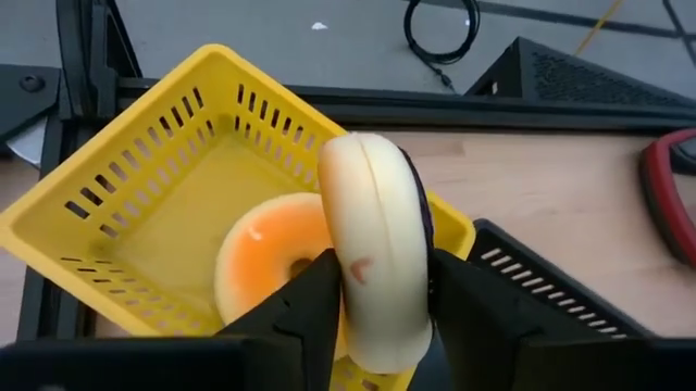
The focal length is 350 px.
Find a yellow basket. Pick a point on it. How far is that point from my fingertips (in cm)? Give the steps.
Where the fingertips would meet: pixel (383, 261), depth ≈ 11.0 cm
Yellow basket: pixel (129, 217), depth ≈ 17.2 cm
Forward = object depth - fingertip depth = 17.2 - 11.0 = 6.2 cm
Right of the fingertips ≈ -11.9 cm
Down from the fingertips ≈ -1.0 cm
Straight-line distance = √(forward² + right² + down²) = √(6.2² + (-11.9)² + (-1.0)²) = 13.5 cm
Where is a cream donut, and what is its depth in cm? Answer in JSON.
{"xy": [374, 255], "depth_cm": 9.1}
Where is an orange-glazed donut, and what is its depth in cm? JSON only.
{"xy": [266, 266], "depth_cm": 16.5}
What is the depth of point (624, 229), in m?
0.275
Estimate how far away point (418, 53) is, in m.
1.414
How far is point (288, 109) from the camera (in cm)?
16.7
